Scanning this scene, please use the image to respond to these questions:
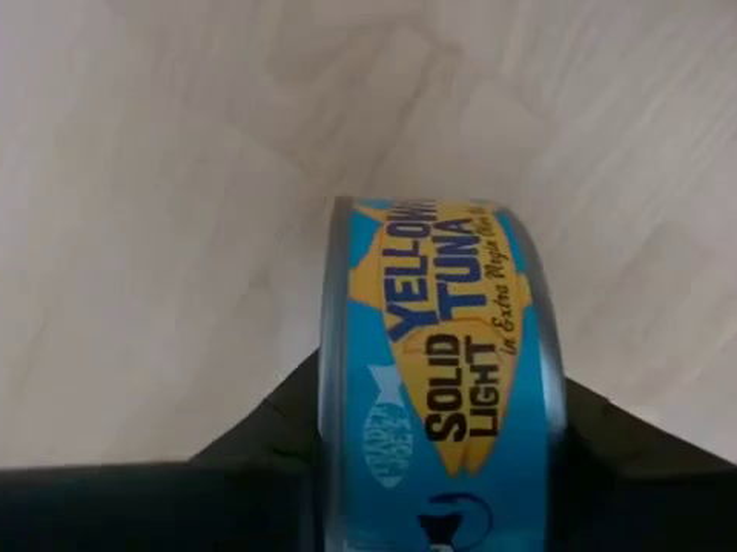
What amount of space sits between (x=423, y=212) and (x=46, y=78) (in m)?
0.104

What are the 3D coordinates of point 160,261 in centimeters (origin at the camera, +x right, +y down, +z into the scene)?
(-5.9, -0.4, 14.2)

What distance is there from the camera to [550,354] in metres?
0.070

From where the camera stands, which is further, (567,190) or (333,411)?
(567,190)

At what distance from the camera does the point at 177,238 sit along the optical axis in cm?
14.0

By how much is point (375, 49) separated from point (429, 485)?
104 millimetres

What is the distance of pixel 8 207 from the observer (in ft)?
0.443

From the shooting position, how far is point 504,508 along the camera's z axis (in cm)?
6.4

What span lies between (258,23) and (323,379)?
94 millimetres

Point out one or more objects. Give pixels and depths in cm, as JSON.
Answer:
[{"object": "blue tuna can", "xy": [441, 385], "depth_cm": 6.6}, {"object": "pale wooden tabletop", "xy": [112, 201], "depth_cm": 13.6}]

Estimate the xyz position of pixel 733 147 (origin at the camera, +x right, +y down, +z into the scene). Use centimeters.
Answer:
(10.2, -3.6, 13.7)

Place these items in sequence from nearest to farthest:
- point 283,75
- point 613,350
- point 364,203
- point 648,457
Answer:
1. point 648,457
2. point 364,203
3. point 283,75
4. point 613,350

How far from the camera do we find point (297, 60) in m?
0.125

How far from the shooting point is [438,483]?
0.209ft

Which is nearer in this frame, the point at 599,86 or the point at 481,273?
the point at 481,273

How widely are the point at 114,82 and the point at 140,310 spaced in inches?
2.49

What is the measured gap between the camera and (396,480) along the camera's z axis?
6.4 centimetres

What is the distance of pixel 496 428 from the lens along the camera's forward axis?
65 mm
